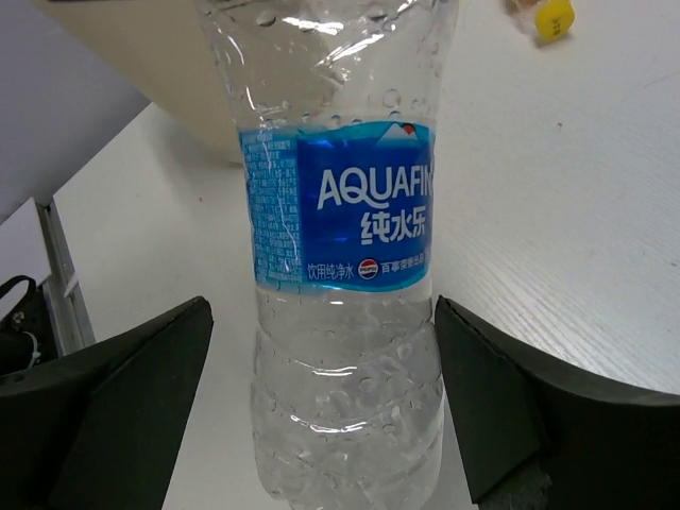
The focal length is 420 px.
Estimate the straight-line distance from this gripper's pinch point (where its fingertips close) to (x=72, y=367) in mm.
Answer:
81

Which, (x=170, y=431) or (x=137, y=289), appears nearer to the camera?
(x=170, y=431)

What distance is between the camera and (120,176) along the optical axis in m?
0.62

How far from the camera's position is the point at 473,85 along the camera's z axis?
0.43 meters

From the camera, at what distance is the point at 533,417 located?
0.244 feet

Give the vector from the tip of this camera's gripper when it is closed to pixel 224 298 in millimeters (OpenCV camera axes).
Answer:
(-120, 23, 306)

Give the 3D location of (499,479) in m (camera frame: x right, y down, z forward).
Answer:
(0.035, 0.048, 0.090)

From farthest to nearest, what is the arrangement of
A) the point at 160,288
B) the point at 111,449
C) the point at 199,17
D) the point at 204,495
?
the point at 160,288, the point at 204,495, the point at 199,17, the point at 111,449

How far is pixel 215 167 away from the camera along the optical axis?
21.33 inches

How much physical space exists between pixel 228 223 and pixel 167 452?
40.2cm

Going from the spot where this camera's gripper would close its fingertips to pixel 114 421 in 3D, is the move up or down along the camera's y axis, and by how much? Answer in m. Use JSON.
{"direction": "down", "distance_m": 0.017}

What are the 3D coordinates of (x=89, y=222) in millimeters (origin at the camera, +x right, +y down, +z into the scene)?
(-369, -57, 608)

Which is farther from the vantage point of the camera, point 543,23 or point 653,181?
point 543,23

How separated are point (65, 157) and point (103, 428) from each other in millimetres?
746

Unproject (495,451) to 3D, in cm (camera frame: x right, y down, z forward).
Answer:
(3.5, 4.3, 9.3)

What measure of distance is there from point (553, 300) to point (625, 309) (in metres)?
0.05

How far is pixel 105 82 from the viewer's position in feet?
2.08

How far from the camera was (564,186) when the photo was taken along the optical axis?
353 mm

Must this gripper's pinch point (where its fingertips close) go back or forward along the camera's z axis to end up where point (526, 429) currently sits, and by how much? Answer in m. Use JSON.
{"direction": "back", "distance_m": 0.072}

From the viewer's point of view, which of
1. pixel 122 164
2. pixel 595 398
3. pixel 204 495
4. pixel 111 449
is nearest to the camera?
pixel 595 398

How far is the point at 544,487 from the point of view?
7.3cm

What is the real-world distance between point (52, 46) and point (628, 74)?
0.70 metres

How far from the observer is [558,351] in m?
0.31

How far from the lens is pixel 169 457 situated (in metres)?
0.11

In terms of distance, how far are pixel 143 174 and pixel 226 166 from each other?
0.500ft

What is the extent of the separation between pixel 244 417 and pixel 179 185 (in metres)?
0.33
